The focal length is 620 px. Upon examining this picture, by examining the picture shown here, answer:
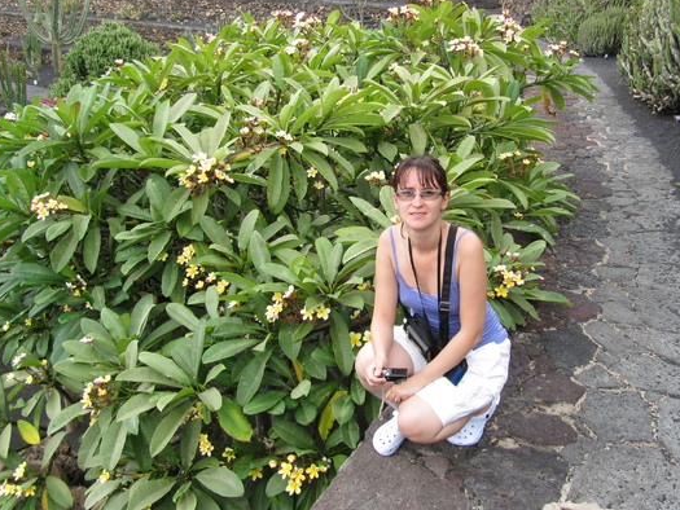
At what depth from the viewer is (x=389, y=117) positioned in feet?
8.49

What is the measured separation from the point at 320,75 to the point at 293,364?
5.23 feet

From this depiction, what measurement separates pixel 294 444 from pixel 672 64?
446cm

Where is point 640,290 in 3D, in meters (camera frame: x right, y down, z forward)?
(1.45, 0.17, 2.92)

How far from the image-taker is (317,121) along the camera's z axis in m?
2.59

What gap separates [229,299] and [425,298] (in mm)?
718

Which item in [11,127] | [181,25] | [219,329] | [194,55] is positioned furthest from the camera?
[181,25]

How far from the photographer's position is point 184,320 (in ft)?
7.41

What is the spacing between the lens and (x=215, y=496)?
2277 mm

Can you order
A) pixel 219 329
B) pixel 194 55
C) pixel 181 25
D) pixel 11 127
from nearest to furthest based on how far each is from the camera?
pixel 219 329 → pixel 11 127 → pixel 194 55 → pixel 181 25

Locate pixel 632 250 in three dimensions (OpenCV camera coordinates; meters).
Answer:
(1.58, -0.02, 3.27)

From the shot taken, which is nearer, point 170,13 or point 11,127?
point 11,127

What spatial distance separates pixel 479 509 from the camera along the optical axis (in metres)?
1.85

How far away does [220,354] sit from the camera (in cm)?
212

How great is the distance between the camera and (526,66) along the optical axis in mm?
3675

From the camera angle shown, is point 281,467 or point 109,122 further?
point 109,122

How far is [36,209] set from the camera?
7.91 feet

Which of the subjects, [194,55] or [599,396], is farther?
[194,55]

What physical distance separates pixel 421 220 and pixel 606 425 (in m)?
1.01

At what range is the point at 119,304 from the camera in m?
2.70

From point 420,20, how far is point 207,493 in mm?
2918

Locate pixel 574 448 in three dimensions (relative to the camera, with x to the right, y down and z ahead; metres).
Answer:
(0.77, 0.64, 2.03)

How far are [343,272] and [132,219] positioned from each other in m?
1.04
